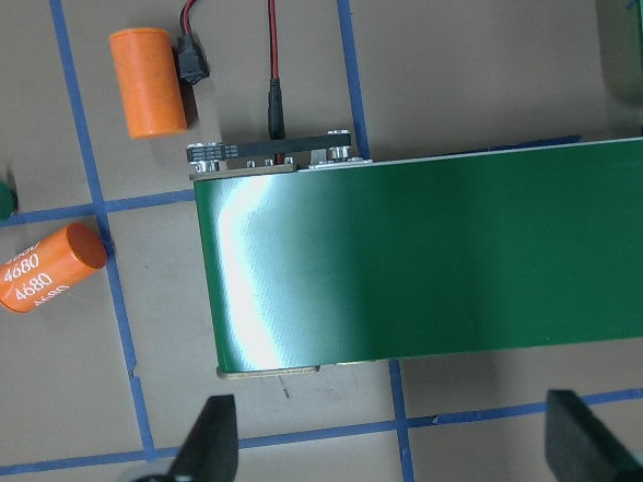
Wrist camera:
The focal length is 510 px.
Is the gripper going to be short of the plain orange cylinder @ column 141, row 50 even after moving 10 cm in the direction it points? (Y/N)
Y
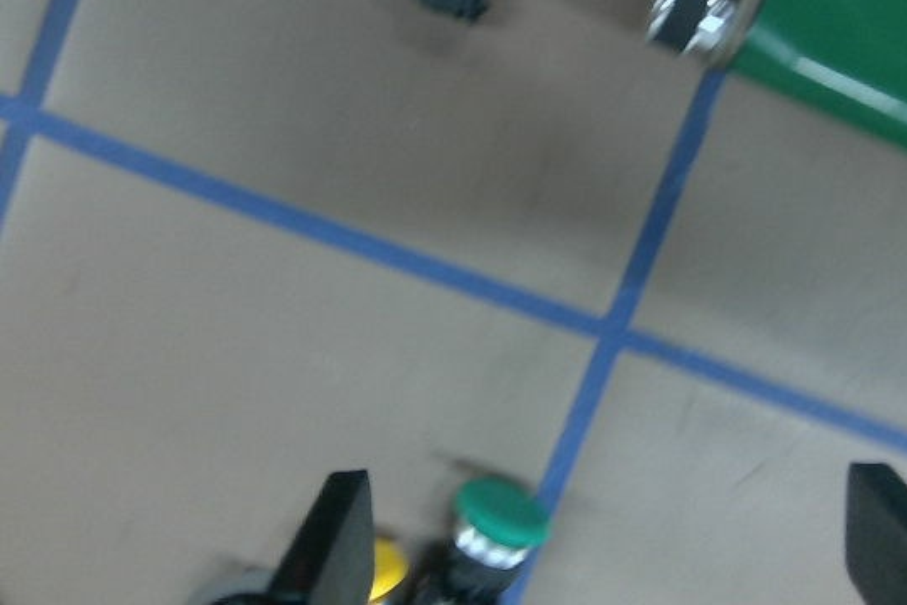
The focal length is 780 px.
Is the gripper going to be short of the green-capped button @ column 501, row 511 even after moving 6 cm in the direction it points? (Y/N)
Y
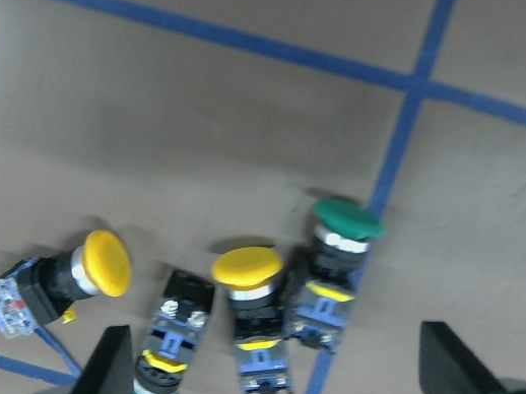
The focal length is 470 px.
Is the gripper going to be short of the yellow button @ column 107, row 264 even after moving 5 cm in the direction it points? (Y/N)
Y
